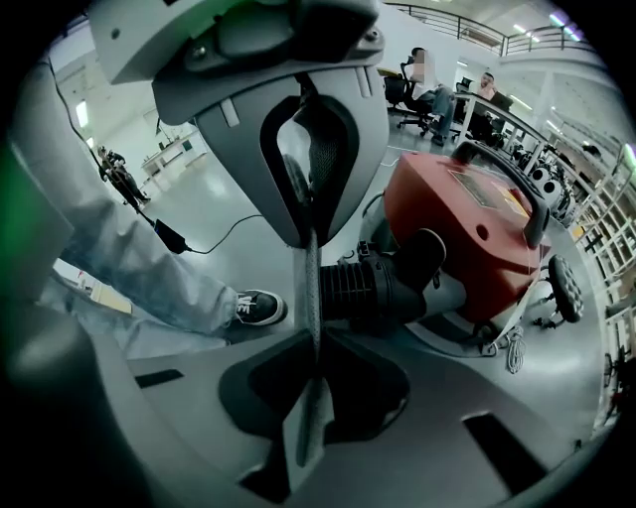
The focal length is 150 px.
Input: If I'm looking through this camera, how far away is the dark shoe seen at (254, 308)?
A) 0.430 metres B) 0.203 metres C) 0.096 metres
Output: A
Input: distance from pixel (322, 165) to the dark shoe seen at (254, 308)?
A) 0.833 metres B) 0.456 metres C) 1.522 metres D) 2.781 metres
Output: B
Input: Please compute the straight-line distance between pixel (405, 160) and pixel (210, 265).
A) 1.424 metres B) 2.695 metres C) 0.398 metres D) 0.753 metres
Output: D
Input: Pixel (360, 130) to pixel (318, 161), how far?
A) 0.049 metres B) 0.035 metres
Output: B
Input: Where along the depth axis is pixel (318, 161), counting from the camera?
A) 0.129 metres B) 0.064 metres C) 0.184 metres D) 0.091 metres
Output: D
